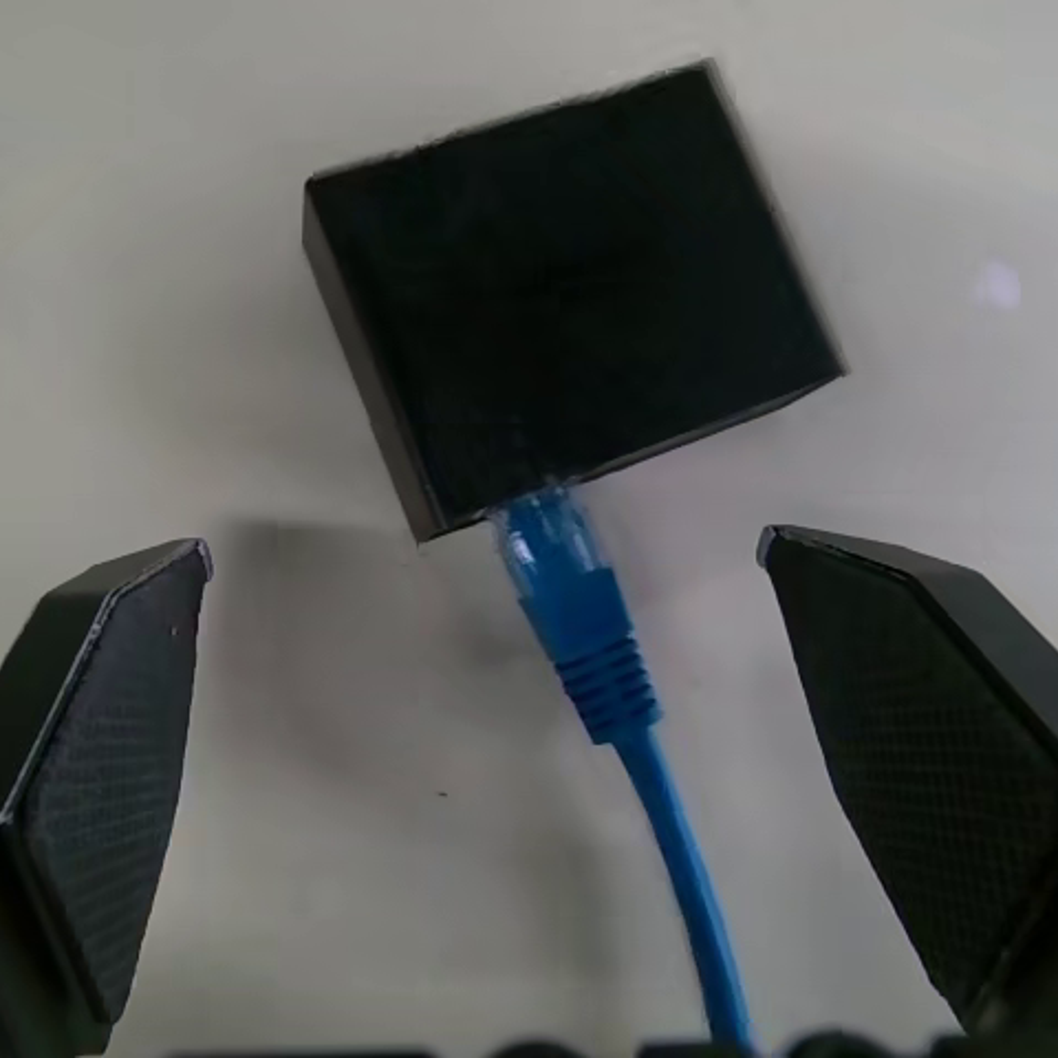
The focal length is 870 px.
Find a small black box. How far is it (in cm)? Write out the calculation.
Location: (563, 292)
Endpoints: (504, 122), (630, 461)
Apparent size = sqrt((630 - 504)**2 + (461 - 122)**2) = 362 px
True size ~ 4.3 cm
Depth = focal length * true size / apparent size = 870 * 4.3 / 362 = 10.3 cm
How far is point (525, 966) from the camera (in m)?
0.106
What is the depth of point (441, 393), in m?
0.098
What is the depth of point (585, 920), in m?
0.108
